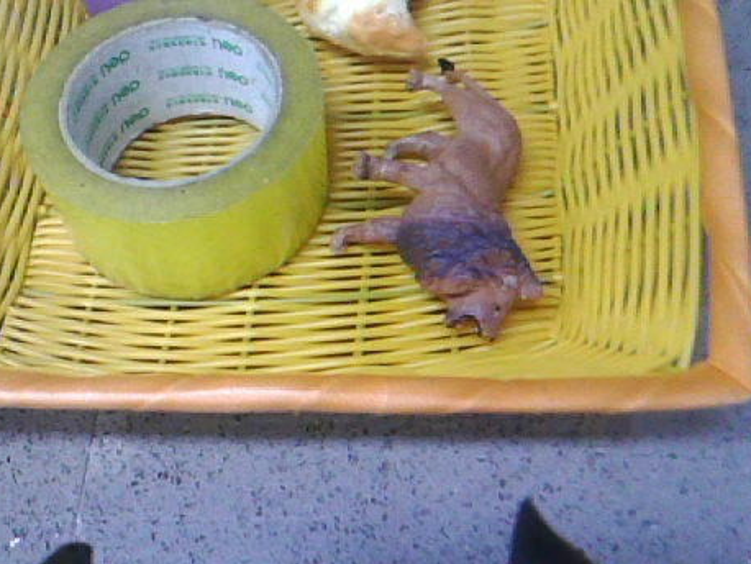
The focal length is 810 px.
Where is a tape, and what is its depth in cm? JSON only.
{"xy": [154, 61], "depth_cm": 32.6}
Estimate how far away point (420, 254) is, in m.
0.288
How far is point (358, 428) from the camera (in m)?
0.297
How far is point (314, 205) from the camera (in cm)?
30.7
